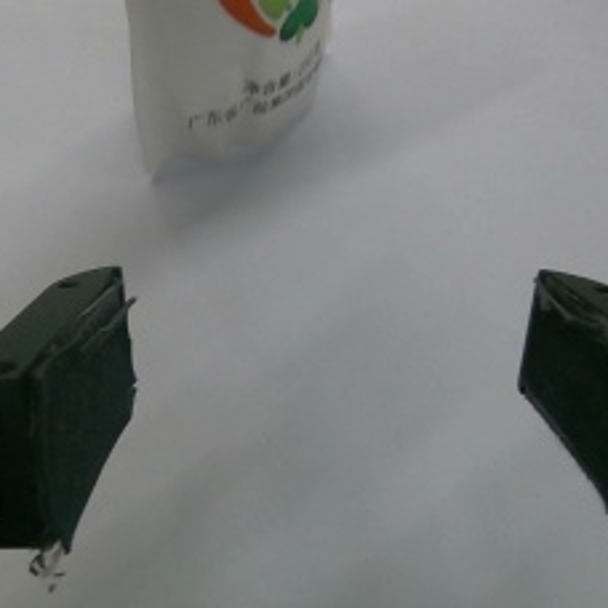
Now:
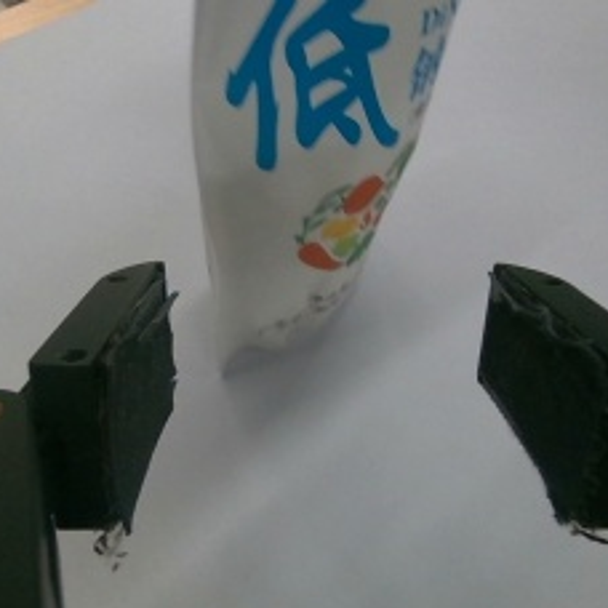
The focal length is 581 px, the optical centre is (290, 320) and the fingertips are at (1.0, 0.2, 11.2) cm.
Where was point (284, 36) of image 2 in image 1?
out of view
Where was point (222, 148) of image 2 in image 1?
out of view
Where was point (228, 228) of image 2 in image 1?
out of view
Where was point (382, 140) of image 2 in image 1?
out of view
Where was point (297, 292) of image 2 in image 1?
[228, 70]
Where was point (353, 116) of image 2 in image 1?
out of view
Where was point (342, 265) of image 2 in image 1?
[276, 34]
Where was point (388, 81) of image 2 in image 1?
out of view
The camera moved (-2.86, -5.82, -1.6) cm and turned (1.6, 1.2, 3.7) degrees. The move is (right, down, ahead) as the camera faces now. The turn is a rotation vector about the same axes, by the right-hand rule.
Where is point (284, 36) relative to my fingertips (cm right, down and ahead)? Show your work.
Match in image 1: out of view, so can't triangulate
Depth ≈ 11.9 cm
Right of the camera = (x - centre x) · depth / focal length = (284 - 290) · 11.9 / 581 = -0.1 cm
Down from the camera = (y - centre y) · depth / focal length = (36 - 320) · 11.9 / 581 = -5.8 cm
From the fingertips = (right, down, depth) - fingertips = (-0.1, -5.8, 11.9) - (1.0, 0.2, 11.2) = (-1.1, -6.0, 0.7) cm
Would closing now pinch that exact spot? no
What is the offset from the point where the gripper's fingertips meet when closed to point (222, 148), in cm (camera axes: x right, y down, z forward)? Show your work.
Match in image 1: out of view, so can't triangulate
Depth ≈ 13.6 cm
Right of the camera = (x - centre x) · depth / focal length = (222 - 290) · 13.6 / 581 = -1.6 cm
Down from the camera = (y - centre y) · depth / focal length = (148 - 320) · 13.6 / 581 = -4.0 cm
From the fingertips = (right, down, depth) - fingertips = (-1.6, -4.0, 13.6) - (1.0, 0.2, 11.2) = (-2.6, -4.2, 2.4) cm
Would closing now pinch that exact spot? no
